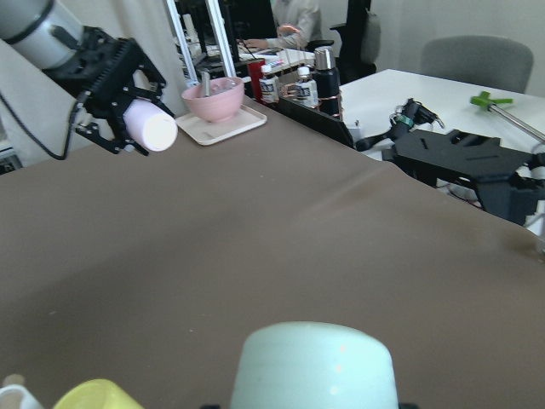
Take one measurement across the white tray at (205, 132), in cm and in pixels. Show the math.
Physical span ≈ 24.2 cm
Edges: (185, 131), (266, 118)
Span in pixels = √((266 - 185)² + (131 - 118)²) = 82 px
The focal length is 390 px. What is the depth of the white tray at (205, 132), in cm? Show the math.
Distance = focal length × physical span / span in pixels = 390 × 24.2 / 82 = 115.1 cm
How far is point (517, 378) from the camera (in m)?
0.39
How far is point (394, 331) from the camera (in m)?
0.46
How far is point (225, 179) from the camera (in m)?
0.89
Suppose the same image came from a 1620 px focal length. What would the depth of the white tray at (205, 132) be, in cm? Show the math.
Distance = focal length × physical span / span in pixels = 1620 × 24.2 / 82 = 478.1 cm
